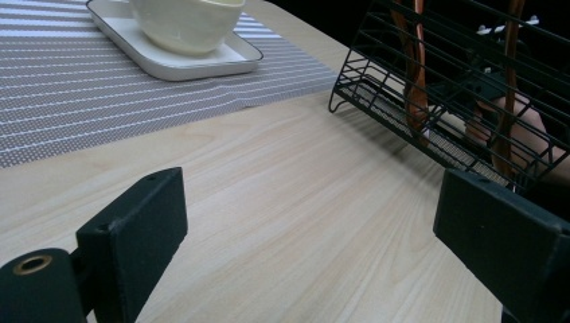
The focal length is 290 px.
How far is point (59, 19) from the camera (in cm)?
29.0
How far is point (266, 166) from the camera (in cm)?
22.9
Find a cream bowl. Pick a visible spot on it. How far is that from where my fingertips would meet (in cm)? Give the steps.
Where the fingertips would meet: pixel (309, 181), depth ~ 11.4 cm
Cream bowl: pixel (187, 24), depth ~ 27.8 cm
Forward = object depth - fingertip depth = 27.8 - 11.4 = 16.4 cm
Right of the fingertips ~ -10.3 cm
Down from the fingertips ~ -13.8 cm
Total distance = sqrt(forward**2 + right**2 + down**2) = sqrt(16.4**2 + (-10.3)**2 + (-13.8)**2) = 23.8 cm
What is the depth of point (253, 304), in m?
0.144
